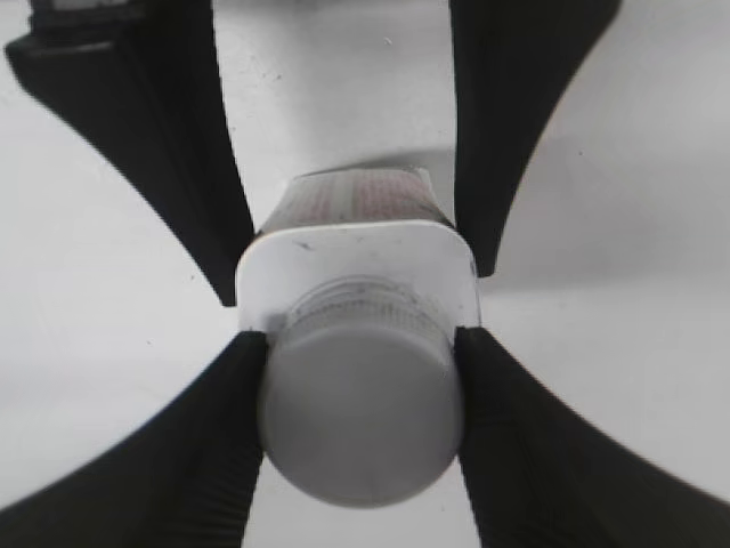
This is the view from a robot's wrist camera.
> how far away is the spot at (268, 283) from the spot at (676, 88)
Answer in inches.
6.6
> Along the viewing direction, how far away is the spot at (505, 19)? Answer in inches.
3.5
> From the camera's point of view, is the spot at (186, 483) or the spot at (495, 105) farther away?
spot at (495, 105)
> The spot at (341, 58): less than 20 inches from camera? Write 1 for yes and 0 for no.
1
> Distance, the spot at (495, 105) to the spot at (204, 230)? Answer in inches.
2.5
